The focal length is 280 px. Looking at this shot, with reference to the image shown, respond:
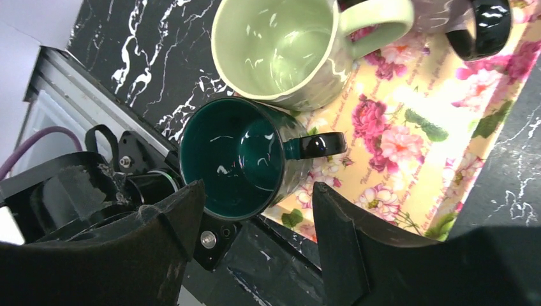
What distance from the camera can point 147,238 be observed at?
0.263 ft

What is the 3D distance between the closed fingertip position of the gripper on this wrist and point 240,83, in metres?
0.08

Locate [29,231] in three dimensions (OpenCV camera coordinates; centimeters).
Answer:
(-16.7, 5.2, 18.9)

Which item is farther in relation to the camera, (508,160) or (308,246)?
(308,246)

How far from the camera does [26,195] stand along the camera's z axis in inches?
7.78

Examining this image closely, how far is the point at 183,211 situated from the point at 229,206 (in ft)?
0.33

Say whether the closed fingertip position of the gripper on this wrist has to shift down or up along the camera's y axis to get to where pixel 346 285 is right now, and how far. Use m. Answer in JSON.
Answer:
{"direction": "down", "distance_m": 0.023}

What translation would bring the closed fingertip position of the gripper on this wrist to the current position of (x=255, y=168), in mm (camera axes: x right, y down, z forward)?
(-7, -6, 108)

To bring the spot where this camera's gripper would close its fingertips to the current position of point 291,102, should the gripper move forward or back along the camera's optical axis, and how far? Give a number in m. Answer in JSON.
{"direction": "forward", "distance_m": 0.042}

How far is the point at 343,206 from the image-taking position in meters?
0.10

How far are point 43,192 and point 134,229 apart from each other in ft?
0.56

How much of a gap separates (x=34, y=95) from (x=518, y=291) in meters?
0.58

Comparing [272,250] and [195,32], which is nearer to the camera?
[272,250]

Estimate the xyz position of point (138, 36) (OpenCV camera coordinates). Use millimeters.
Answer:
(-166, -150, 343)

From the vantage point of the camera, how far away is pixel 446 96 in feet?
0.70

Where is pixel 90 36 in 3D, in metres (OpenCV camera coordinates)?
(-0.250, -0.166, 0.378)

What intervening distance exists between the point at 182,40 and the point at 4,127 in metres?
0.37

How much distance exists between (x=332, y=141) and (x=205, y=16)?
8.58 inches

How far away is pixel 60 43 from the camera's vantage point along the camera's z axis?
408mm

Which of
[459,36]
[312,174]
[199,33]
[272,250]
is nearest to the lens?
[459,36]

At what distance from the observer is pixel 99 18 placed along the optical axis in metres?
0.37

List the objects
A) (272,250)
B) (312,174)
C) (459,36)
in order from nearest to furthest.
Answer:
(459,36), (312,174), (272,250)

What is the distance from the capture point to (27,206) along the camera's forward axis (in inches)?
7.68

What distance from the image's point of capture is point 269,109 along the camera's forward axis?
19.3 centimetres

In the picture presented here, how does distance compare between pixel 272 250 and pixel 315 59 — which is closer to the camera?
pixel 315 59

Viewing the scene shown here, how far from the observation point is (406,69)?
223 mm

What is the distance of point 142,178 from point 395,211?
244 mm
